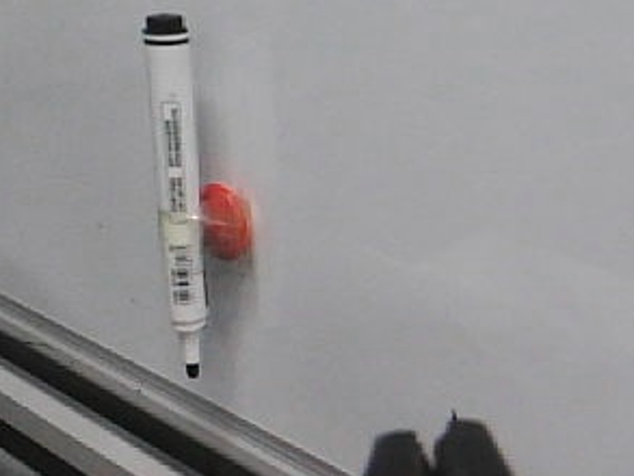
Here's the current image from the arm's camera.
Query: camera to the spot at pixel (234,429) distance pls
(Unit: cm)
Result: Looks like 43.4 cm.
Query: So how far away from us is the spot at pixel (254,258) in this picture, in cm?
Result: It's roughly 39.7 cm from the lens.
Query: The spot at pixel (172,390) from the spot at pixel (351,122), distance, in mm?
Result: It's about 173 mm.
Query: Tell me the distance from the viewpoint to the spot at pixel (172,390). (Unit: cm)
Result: About 46.1 cm from the camera.
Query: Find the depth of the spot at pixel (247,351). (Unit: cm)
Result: About 41.7 cm from the camera.
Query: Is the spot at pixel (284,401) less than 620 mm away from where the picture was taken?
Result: yes
